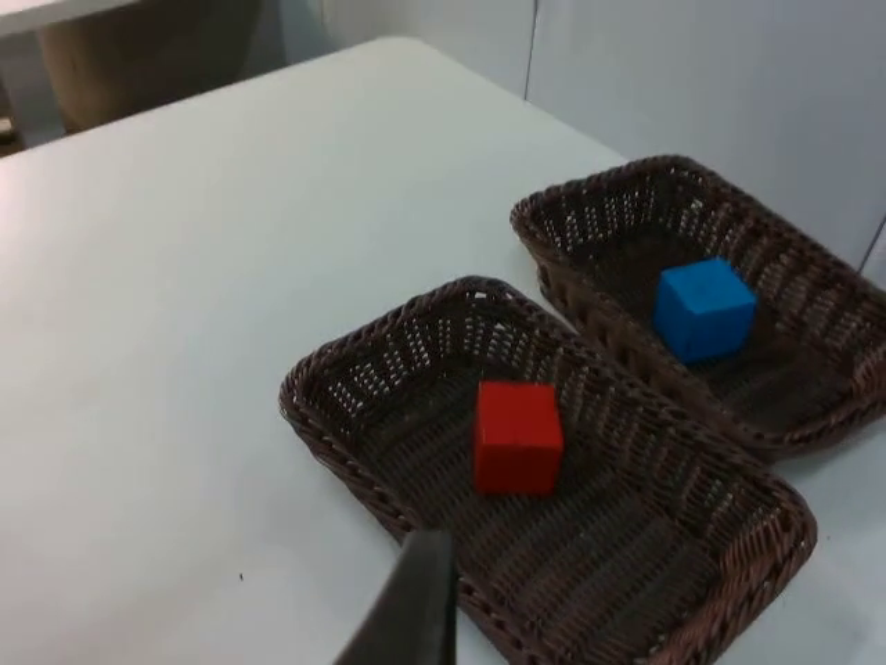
How wide do my fingers need to spread to hold the plain bright blue cube at 706,308? 2.9 inches
From where the camera stands, is the solid red cube at 518,432 or the plain bright blue cube at 706,308 closer? The solid red cube
how wide is the solid red cube at 518,432, more than 4 inches? Nope
